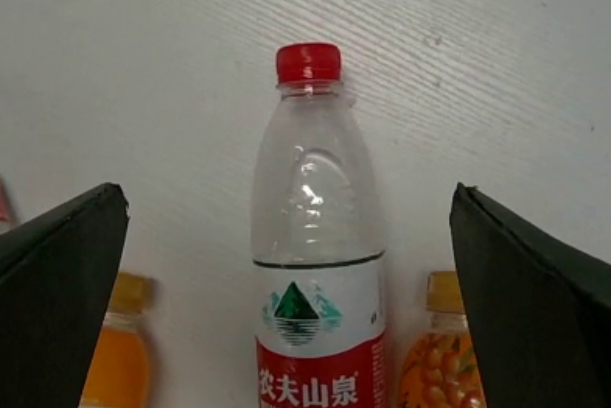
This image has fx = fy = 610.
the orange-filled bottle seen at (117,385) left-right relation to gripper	left
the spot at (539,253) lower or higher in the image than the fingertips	lower
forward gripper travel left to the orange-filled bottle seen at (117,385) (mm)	6
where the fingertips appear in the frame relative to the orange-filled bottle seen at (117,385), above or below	above
